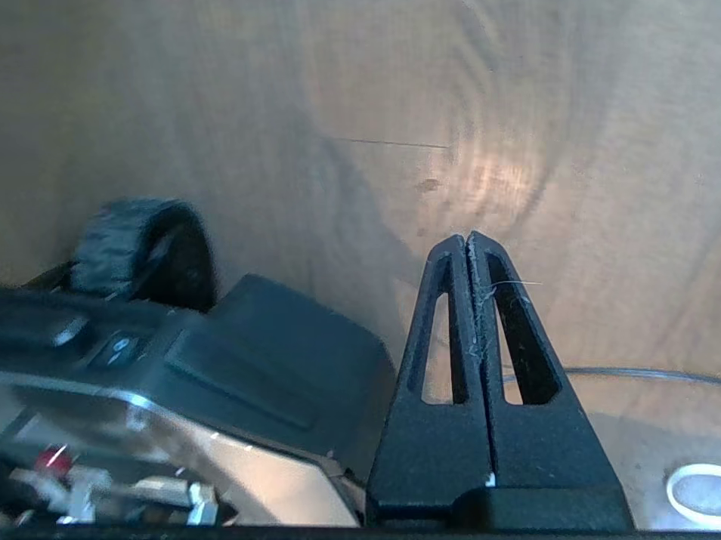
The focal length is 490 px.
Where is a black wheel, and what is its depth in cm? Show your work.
Location: (141, 259)
Opposite edges: (82, 240), (210, 258)
Apparent span = √((210 − 82)² + (258 − 240)²) = 129 px
Actual span ≈ 11.8 cm
Depth = focal length × actual span / apparent span = 490 × 11.8 / 129 = 44.8 cm
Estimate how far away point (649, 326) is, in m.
0.51
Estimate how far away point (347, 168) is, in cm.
45.0
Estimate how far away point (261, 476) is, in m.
0.38
